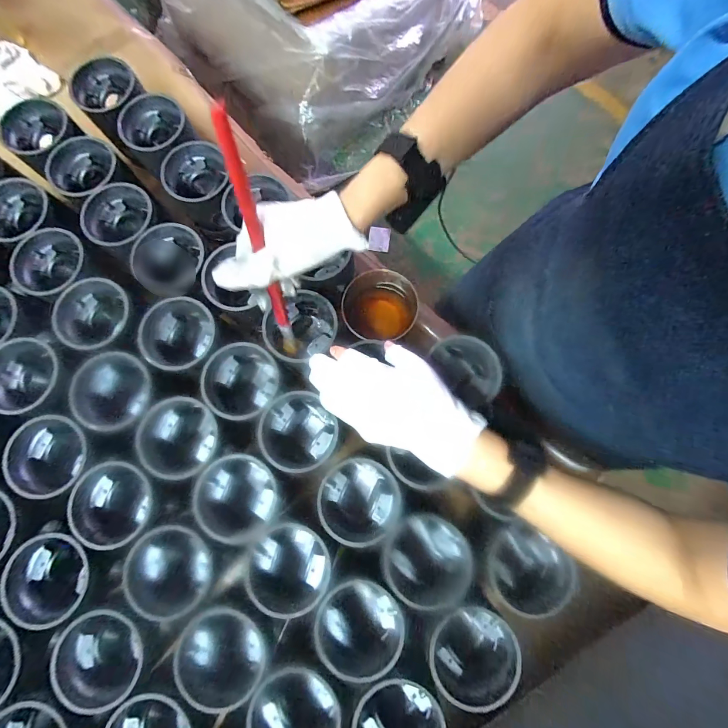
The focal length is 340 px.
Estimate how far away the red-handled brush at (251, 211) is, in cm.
32.4
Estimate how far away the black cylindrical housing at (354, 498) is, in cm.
40.8
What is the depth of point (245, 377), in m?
0.389
